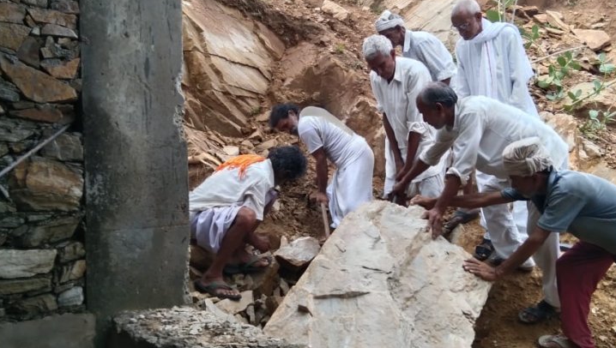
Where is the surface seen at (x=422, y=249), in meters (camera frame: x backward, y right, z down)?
(-3.97, 0.75, 0.50)

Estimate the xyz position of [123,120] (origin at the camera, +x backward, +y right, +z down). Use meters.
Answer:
(-3.20, -0.95, -0.28)

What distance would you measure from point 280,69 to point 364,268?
377 cm

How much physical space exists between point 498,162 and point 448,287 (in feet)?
3.05

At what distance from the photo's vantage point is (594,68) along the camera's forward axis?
8.59m

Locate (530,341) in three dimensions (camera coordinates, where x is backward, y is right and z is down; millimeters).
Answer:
(-3954, 1460, 1100)

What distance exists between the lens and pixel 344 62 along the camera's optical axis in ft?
22.8

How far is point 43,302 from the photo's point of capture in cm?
305

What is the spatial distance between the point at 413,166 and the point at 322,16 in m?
3.98

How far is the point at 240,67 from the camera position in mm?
6684

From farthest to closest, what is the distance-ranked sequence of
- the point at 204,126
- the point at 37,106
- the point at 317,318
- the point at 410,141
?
the point at 204,126 → the point at 410,141 → the point at 317,318 → the point at 37,106

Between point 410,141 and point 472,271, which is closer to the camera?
point 472,271

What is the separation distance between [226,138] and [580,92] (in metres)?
4.43

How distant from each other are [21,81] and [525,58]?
12.0 feet

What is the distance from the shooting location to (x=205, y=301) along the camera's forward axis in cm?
409

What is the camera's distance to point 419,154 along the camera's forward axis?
15.5 ft

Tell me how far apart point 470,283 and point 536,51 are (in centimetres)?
604

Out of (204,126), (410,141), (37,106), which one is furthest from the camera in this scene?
(204,126)

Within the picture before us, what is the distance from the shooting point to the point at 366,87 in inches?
263

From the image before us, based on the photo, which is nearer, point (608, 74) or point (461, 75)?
point (461, 75)

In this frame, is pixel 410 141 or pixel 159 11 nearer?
pixel 159 11

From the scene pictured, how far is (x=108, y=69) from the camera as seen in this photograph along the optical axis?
10.3 ft

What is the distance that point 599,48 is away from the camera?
29.9ft
